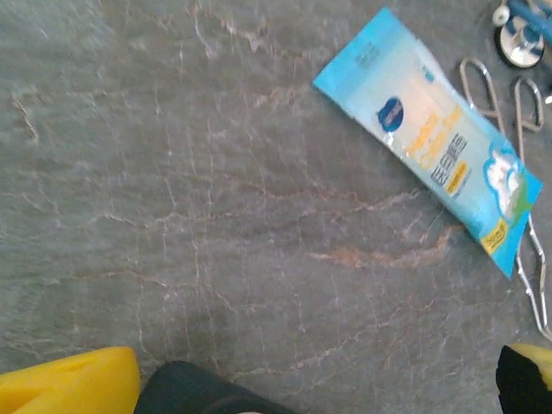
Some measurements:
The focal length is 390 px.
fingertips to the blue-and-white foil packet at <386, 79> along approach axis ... 0.18 m
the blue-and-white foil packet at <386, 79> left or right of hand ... right
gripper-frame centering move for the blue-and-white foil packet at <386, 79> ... 0.04 m right / 0.05 m up
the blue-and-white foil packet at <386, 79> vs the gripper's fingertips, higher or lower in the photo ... higher
